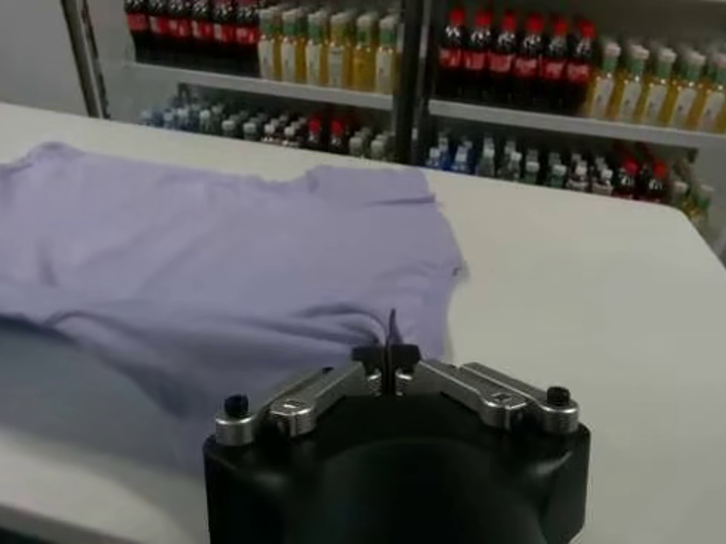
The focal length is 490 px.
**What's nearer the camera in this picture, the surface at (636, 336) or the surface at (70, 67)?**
the surface at (636, 336)

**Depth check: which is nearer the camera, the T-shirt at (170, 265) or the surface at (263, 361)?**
the surface at (263, 361)

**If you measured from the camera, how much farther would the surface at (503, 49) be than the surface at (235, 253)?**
85.3 centimetres

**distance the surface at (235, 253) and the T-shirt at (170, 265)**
5.8 centimetres

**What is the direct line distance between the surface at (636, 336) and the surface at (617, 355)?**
3.8 centimetres

